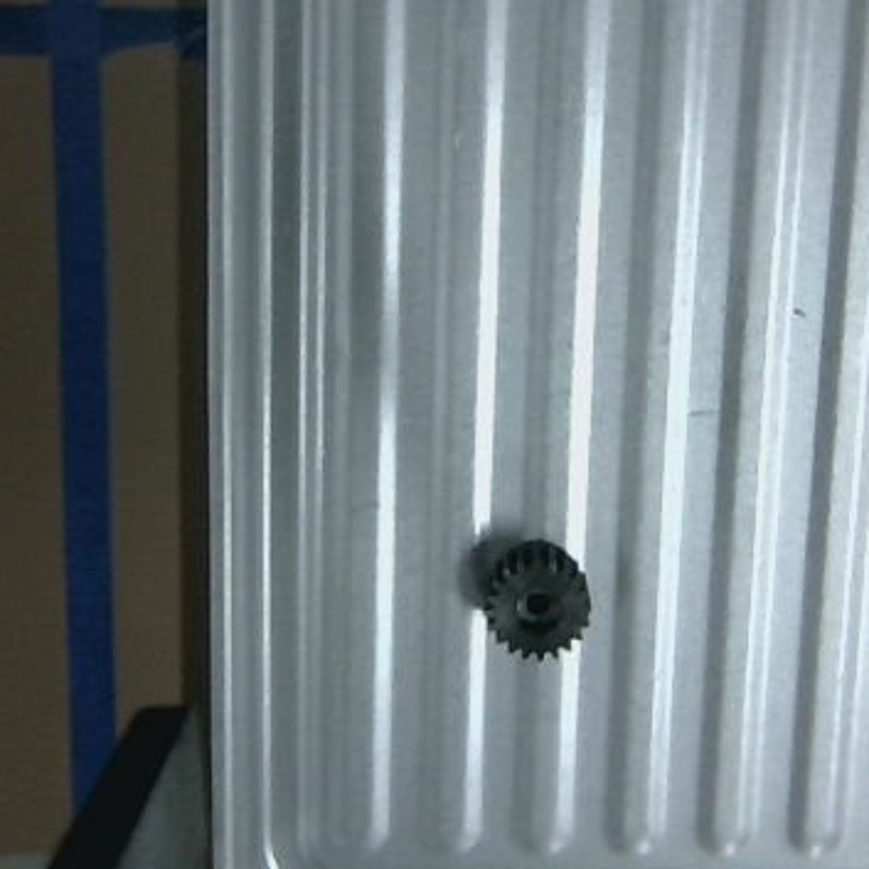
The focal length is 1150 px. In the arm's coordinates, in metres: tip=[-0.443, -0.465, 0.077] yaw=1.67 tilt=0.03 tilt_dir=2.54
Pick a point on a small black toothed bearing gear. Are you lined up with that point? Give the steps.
Small black toothed bearing gear: at (535, 599)
Where the gripper would land: (506, 566)
Error right in the picture: about 0.006 m
Error up in the picture: about -0.008 m
Picture right, in the arm's axes = (cos(yaw), sin(yaw)) = (cos(1.67), sin(1.67)) = (-0.099, 0.995)
Picture up, in the arm's axes = (-sin(yaw), cos(yaw)) = (-0.995, -0.099)
Move = error right * picture right + error up * picture up = 0.006 * (-0.099, 0.995) + (-0.008) * (-0.995, -0.099) = (0.007, 0.007) m
Target = tip + move = (-0.443, -0.465) + (0.007, 0.007) = (-0.436, -0.458) m
Length of the move = sqrt(0.007^2 + 0.007^2) = 0.010 m
Lined up (within 0.02 m)? 0.010 < 0.02, so yes
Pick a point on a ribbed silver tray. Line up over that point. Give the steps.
Ribbed silver tray: at (727, 136)
Where the gripper would land: (506, 566)
Error right in the picture: about 0.047 m
Error up in the picture: about 0.086 m
Picture right, in the arm's axes = (cos(yaw), sin(yaw)) = (cos(1.67), sin(1.67)) = (-0.099, 0.995)
Picture up, in the arm's axes = (-sin(yaw), cos(yaw)) = (-0.995, -0.099)
Move = error right * picture right + error up * picture up = 0.047 * (-0.099, 0.995) + 0.086 * (-0.995, -0.099) = (-0.090, 0.038) m
Target = tip + move = (-0.443, -0.465) + (-0.090, 0.038) = (-0.533, -0.427) m
Length of the move = sqrt((-0.090)^2 + 0.038^2) = 0.098 m
Lined up to begin with (within 0.02 m)? 0.098 >= 0.02, so no
